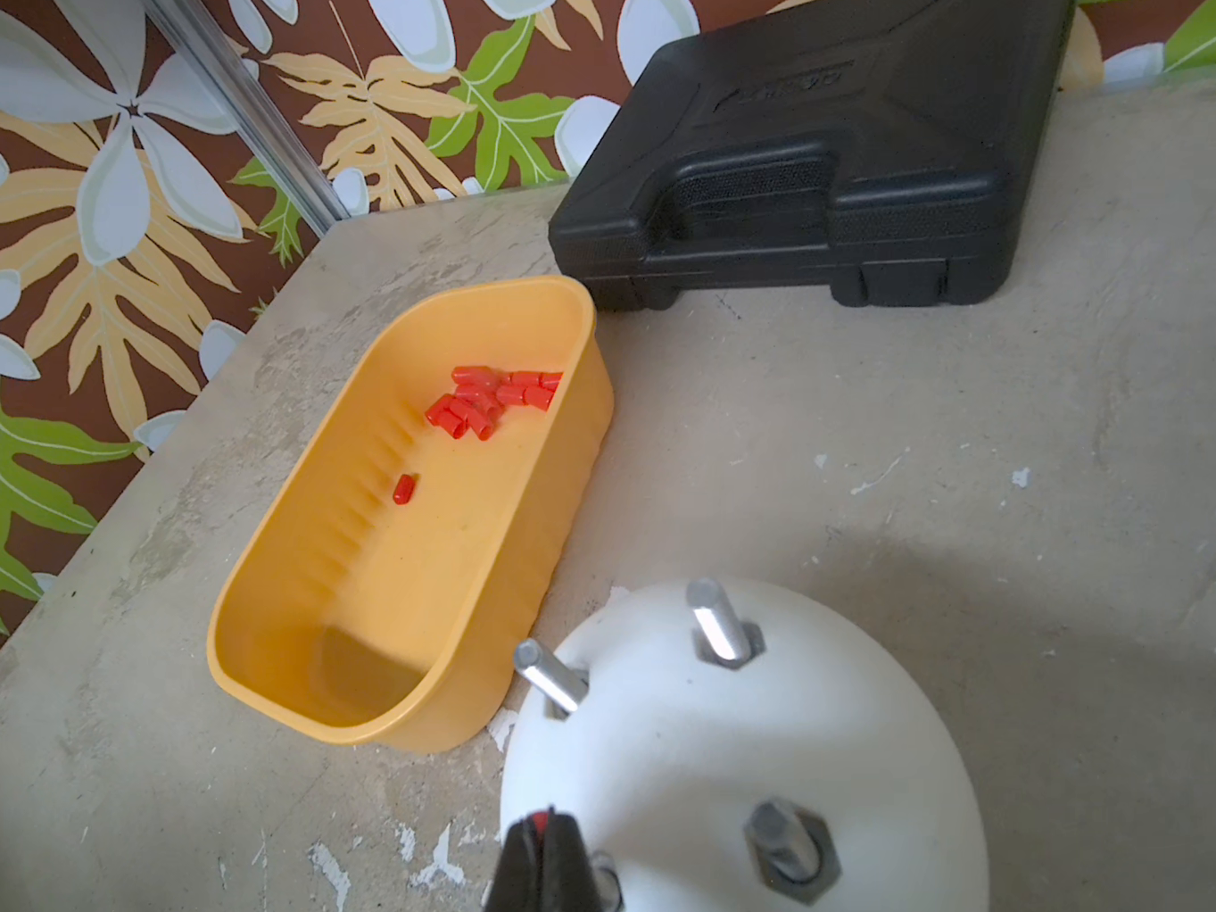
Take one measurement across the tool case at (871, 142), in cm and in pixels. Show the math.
Actual size ≈ 22.7 cm
Edges: (597, 146), (1039, 141)
Apparent size = √((1039 − 597)² + (146 − 141)²) = 442 px
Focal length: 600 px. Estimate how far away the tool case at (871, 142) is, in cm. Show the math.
Distance = focal length × actual size ÷ apparent size = 600 × 22.7 ÷ 442 = 30.8 cm
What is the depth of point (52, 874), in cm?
36.7
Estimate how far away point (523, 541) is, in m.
0.263
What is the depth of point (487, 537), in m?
0.338
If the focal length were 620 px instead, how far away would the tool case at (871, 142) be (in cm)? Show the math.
Distance = focal length × actual size ÷ apparent size = 620 × 22.7 ÷ 442 = 31.8 cm
